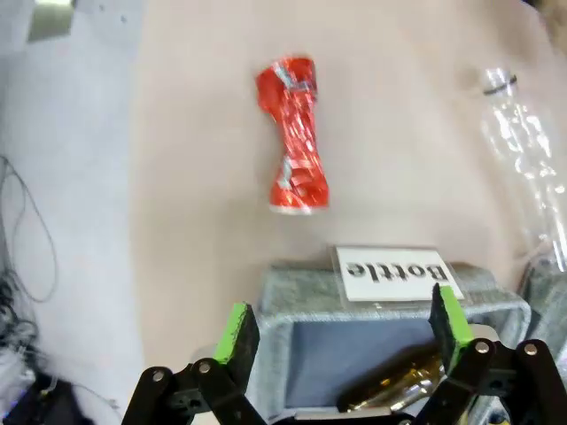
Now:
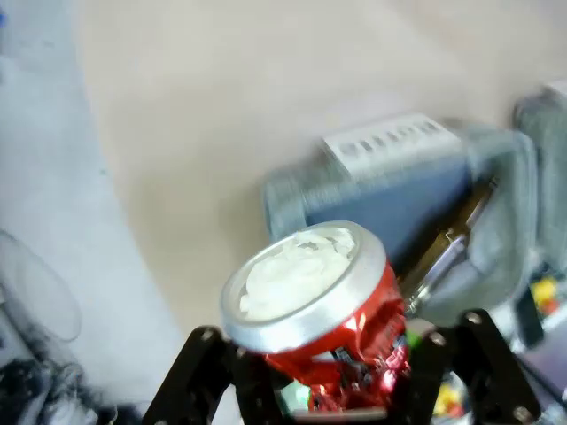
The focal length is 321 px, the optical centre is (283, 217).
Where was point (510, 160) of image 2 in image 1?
[503, 320]
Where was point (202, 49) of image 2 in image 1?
[257, 122]
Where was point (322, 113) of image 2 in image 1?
[344, 224]
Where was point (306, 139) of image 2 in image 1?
[321, 242]
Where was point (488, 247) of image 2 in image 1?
hidden
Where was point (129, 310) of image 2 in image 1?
[104, 299]
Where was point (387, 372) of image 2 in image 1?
out of view
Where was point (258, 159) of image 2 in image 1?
[270, 245]
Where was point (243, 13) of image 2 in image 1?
hidden
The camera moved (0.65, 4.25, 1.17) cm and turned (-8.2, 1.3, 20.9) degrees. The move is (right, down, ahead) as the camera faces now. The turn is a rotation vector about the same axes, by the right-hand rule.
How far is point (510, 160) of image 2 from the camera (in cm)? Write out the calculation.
In image 1: (503, 320)
Lens distortion: too large to triangulate
Estimated depth ≈ 29.0 cm
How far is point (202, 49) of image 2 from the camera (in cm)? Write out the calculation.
In image 1: (257, 122)
Lens distortion: too large to triangulate
Estimated depth ≈ 26.1 cm
